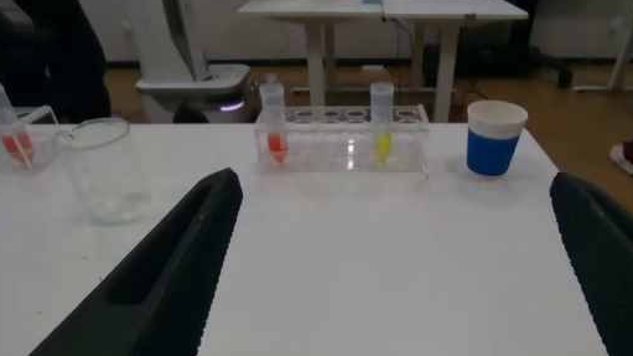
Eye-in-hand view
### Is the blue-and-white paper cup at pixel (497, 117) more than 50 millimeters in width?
yes

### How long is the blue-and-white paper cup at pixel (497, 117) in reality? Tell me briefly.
Around 104 millimeters long.

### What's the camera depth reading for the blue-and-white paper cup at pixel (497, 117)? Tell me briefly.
Somewhere near 555 millimeters.

